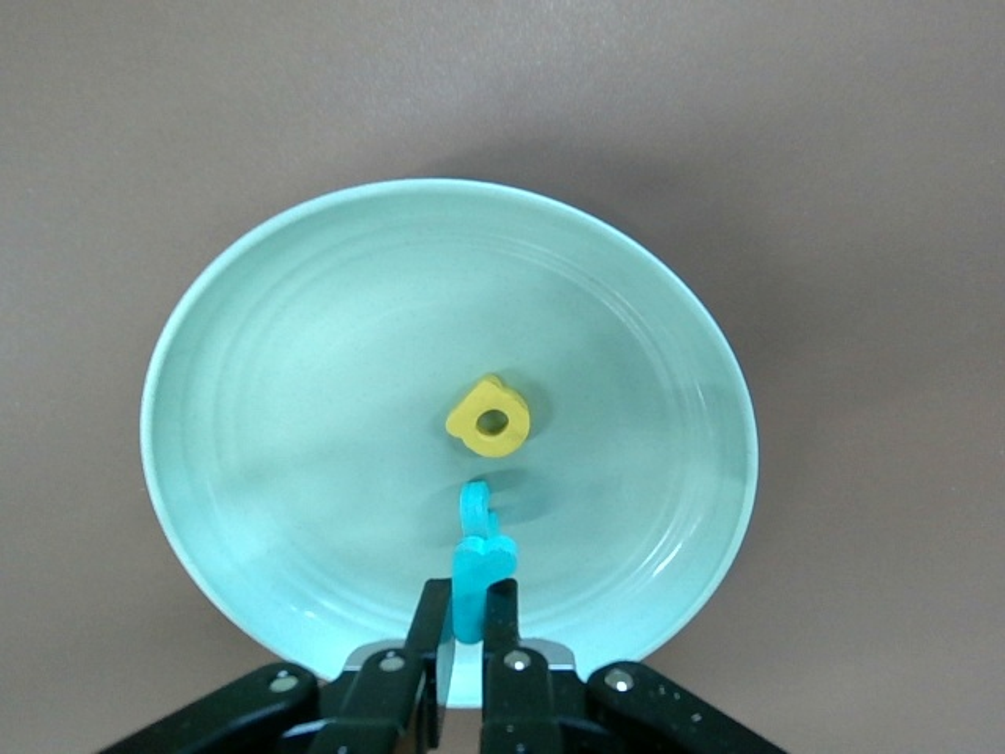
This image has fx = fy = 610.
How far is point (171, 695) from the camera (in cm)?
27.3
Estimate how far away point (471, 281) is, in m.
0.188
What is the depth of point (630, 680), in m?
0.108
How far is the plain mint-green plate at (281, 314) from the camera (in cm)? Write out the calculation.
Physical span ≈ 19.0 cm
Edge pixels: (140, 428), (754, 428)
Span in pixels = 754 − 140 = 614 px
Depth = focal length × physical span / span in pixels = 610 × 19.0 / 614 = 18.9 cm
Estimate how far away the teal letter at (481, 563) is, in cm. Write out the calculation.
Physical span ≈ 1.7 cm
Edge pixels: (452, 561), (516, 566)
Span in pixels = √((516 − 452)² + (566 − 561)²) = 64 px
Depth = focal length × physical span / span in pixels = 610 × 1.7 / 64 = 16.2 cm
